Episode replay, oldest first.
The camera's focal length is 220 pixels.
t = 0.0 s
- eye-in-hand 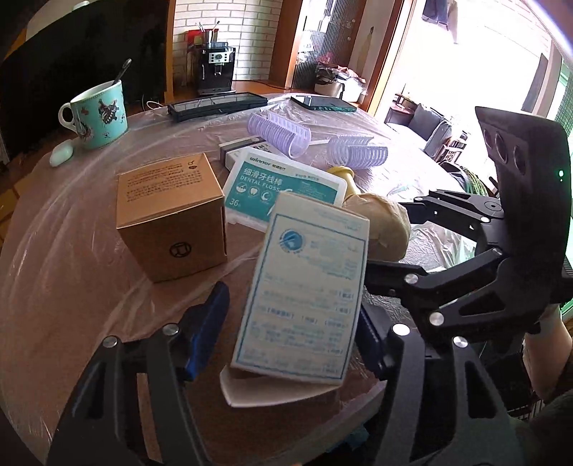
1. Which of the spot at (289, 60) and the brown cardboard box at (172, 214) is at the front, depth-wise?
the brown cardboard box at (172, 214)
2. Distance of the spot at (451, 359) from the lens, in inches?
roughly 1.9 in
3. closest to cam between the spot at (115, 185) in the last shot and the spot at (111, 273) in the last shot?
the spot at (111, 273) in the last shot
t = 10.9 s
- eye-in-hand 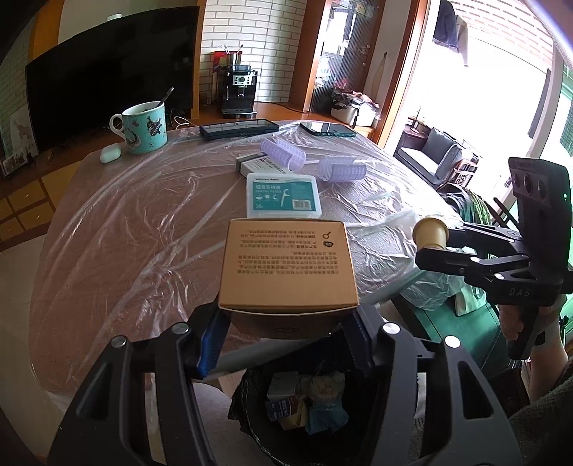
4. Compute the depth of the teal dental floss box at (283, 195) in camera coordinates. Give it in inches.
roughly 9.1 in
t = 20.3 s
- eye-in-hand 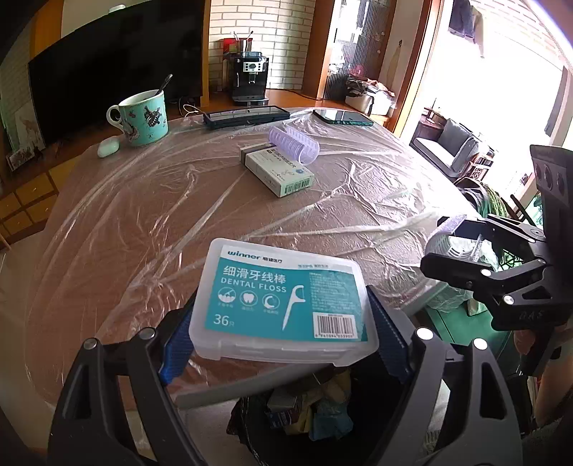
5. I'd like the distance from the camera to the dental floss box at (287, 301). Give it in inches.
roughly 3.4 in
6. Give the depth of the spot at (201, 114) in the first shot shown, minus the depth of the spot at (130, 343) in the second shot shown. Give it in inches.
8.3 in
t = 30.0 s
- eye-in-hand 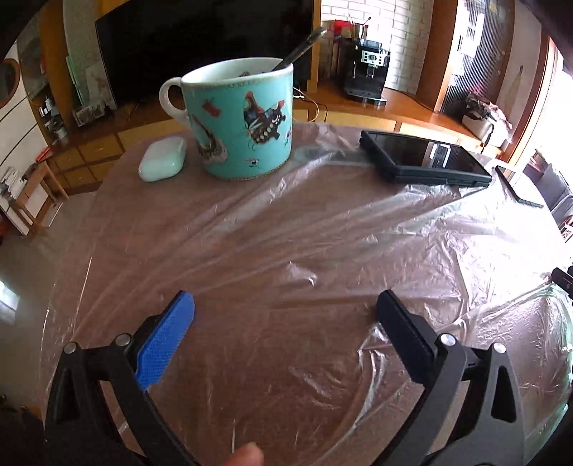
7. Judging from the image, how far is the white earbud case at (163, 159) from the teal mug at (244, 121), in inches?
roughly 3.4 in
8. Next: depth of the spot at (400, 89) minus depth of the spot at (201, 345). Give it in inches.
roughly 43.0 in
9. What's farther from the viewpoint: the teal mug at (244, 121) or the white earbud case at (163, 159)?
the white earbud case
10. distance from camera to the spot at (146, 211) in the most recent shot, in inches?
roughly 5.8 in
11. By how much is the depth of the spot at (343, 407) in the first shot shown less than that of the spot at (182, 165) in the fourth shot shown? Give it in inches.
3.0 in
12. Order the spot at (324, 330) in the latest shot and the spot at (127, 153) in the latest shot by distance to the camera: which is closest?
the spot at (324, 330) in the latest shot
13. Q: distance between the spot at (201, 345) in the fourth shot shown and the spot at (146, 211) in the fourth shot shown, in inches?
roughly 4.4 in
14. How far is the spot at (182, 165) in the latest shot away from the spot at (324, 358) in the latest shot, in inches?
roughly 7.1 in
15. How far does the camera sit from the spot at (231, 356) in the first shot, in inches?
roughly 4.2 in
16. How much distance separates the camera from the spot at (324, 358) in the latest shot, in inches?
roughly 3.7 in
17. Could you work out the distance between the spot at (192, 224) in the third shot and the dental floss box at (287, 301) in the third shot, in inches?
roughly 5.9 in
